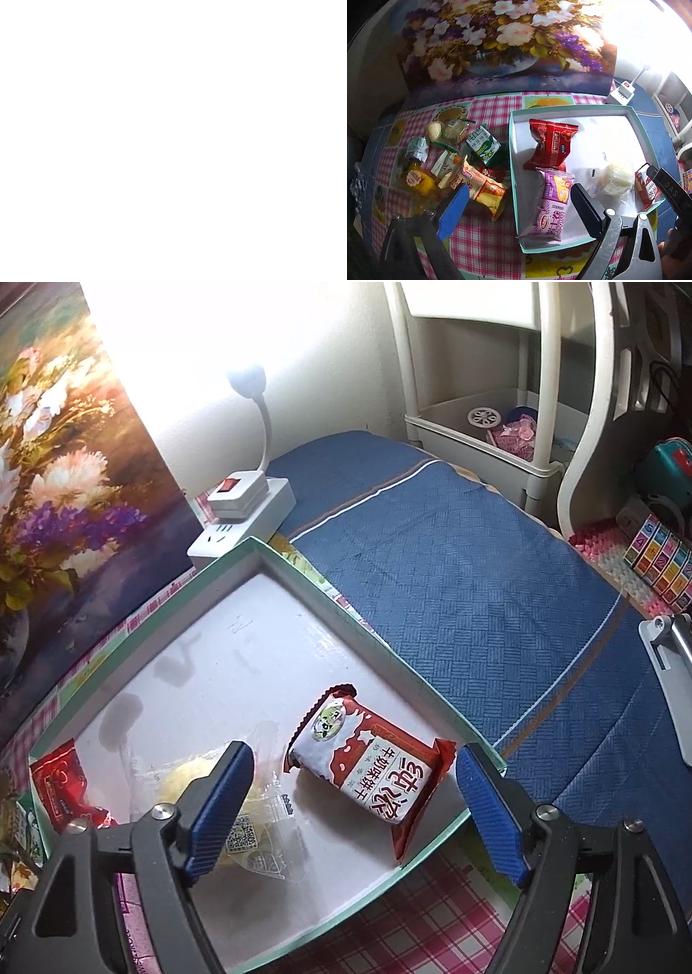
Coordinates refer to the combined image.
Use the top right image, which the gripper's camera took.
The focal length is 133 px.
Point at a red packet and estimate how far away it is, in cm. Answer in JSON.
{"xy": [550, 144], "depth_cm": 17.7}
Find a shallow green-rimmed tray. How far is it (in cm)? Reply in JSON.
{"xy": [512, 163], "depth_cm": 19.2}
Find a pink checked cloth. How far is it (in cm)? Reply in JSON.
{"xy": [485, 239], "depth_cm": 16.7}
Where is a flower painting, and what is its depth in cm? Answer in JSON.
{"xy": [497, 43], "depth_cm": 21.2}
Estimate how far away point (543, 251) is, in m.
0.128
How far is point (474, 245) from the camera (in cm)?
16.3
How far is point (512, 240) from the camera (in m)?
0.165
